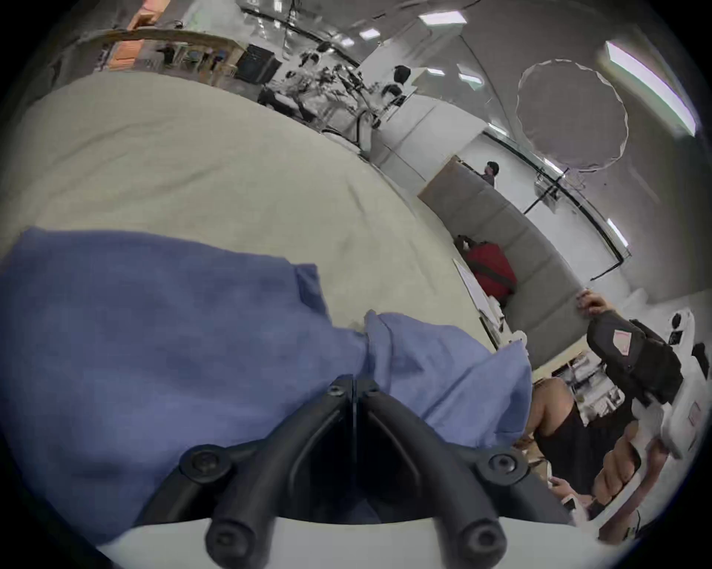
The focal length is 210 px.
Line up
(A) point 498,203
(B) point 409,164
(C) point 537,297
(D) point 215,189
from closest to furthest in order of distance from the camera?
(D) point 215,189
(C) point 537,297
(A) point 498,203
(B) point 409,164

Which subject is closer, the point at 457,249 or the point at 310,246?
the point at 310,246

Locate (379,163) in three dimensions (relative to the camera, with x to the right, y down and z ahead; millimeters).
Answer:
(384, -2026, 3118)

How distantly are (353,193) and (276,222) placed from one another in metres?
0.264

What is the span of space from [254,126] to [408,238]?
0.435 metres

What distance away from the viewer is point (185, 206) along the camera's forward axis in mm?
125

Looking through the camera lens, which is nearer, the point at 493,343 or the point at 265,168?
the point at 265,168

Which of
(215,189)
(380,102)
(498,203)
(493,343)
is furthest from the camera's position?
(380,102)

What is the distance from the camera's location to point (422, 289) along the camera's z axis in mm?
327

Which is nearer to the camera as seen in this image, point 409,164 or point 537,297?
point 537,297

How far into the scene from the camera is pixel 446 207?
1017mm

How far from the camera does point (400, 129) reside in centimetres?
284.3

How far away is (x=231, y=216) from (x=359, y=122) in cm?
258.5

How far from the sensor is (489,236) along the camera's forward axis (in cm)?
81.9

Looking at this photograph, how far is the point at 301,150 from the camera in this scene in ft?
1.313

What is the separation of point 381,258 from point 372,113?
240.8cm

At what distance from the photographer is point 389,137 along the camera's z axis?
3012 mm

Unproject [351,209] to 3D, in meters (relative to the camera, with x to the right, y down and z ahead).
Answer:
(-0.009, -0.127, 0.340)

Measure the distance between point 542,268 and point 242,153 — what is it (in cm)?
98.3

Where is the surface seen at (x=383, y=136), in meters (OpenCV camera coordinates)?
(0.480, -2.636, 3.112)

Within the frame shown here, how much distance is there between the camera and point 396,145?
9.448 feet

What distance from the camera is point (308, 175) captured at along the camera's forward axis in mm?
325

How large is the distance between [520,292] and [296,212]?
86.1 centimetres
